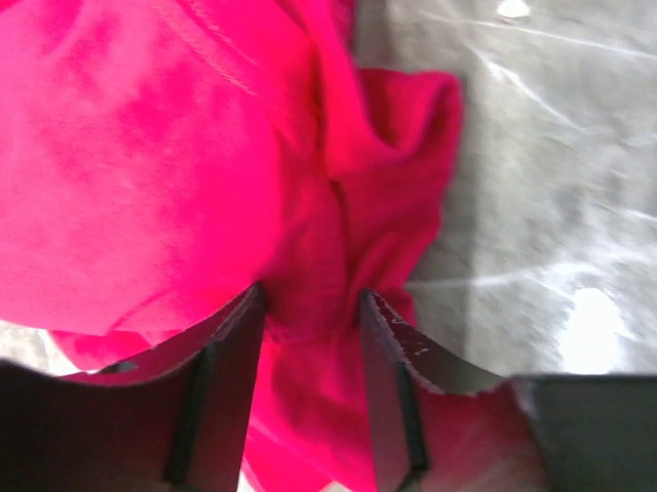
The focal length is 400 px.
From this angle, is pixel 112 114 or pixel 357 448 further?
pixel 357 448

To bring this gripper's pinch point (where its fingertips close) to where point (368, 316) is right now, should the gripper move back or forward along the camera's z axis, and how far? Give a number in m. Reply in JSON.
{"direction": "back", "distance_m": 0.033}

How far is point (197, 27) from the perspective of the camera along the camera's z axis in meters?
0.111

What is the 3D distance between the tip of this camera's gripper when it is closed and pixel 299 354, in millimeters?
22

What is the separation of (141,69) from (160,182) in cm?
3.4

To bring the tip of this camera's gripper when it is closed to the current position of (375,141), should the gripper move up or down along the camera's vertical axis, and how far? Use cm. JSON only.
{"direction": "up", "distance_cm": 5.0}

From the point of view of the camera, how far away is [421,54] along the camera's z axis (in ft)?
0.470

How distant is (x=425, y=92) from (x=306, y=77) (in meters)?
0.037

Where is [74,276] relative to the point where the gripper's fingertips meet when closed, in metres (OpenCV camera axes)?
(-0.089, -0.007, 0.000)

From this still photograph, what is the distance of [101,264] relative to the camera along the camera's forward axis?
0.475 ft

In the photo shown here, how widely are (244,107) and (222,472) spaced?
96 mm

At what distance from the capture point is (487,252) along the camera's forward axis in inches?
5.44

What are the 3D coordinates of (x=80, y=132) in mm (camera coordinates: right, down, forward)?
(-79, -37, 127)

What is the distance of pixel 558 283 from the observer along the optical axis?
130 mm

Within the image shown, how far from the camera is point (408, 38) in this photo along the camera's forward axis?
0.145m

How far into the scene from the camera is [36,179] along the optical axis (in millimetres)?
135

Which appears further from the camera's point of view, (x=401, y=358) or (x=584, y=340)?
(x=584, y=340)

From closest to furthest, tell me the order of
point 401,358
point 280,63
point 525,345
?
point 401,358, point 280,63, point 525,345

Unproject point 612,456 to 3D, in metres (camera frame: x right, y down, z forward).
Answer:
(0.021, 0.015, 0.029)

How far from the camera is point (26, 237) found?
14.7 cm

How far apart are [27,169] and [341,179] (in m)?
0.106

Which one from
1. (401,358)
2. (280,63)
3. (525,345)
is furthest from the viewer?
(525,345)

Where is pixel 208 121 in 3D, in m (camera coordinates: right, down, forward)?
(-0.035, -0.038, 0.120)

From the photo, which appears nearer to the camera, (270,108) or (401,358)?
(401,358)

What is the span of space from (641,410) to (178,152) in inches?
4.88

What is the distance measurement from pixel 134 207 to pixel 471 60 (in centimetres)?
12.5

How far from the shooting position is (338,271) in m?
0.139
